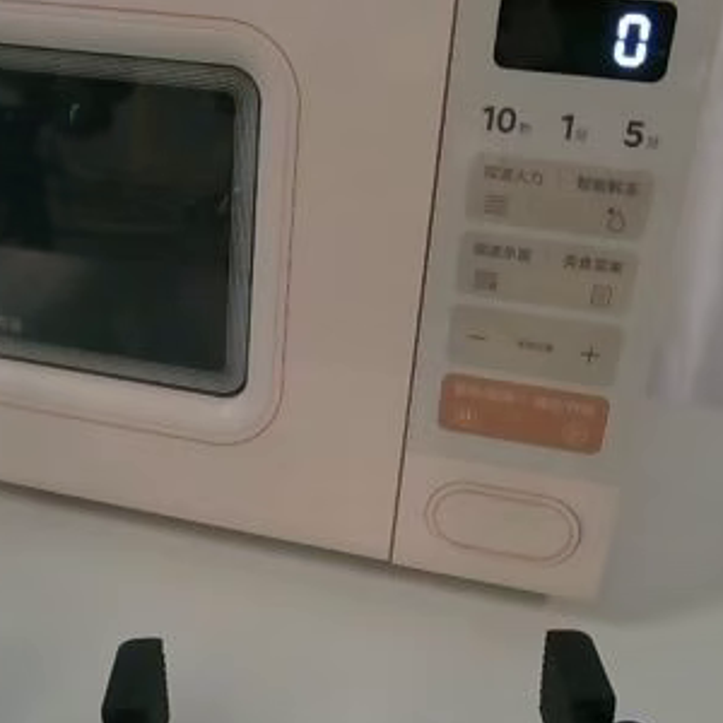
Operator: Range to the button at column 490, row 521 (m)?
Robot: 0.359
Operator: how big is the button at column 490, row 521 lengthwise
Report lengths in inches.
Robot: 2.2
